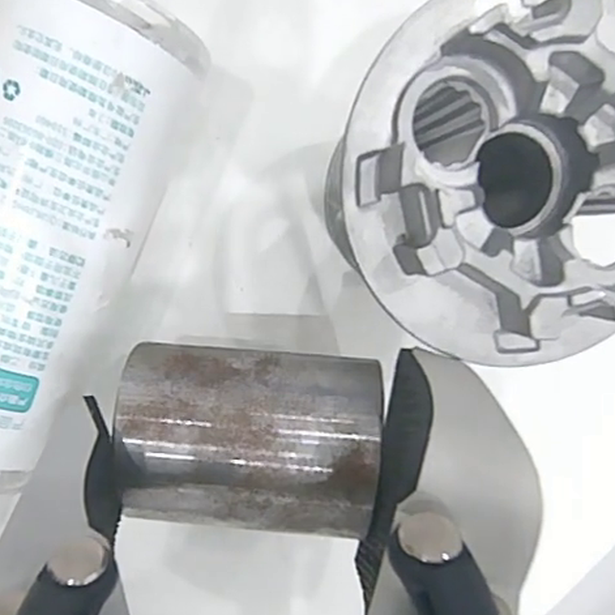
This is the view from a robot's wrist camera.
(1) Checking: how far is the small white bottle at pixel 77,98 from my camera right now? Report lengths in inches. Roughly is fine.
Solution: Roughly 4 in from the viewpoint.
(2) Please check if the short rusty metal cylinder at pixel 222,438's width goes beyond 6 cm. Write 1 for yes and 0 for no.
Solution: 0
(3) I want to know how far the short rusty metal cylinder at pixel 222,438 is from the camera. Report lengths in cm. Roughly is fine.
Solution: It's 11 cm away.
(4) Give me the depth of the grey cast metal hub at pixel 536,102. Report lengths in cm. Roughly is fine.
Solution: 9 cm or so.
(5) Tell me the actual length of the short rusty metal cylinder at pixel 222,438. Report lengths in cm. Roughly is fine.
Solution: About 5 cm, I think.
